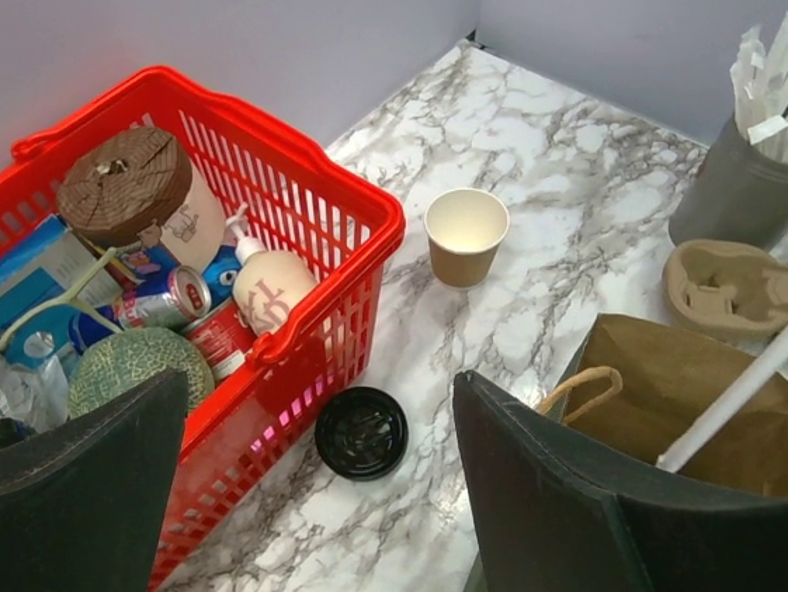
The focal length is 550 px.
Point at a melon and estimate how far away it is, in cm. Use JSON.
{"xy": [128, 357], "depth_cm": 44.4}
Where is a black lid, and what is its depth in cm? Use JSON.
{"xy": [361, 426], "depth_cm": 54.4}
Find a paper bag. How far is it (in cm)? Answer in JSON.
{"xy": [673, 370], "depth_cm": 30.7}
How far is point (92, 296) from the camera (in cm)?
54.1
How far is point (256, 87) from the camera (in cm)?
64.2
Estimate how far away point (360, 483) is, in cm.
53.8
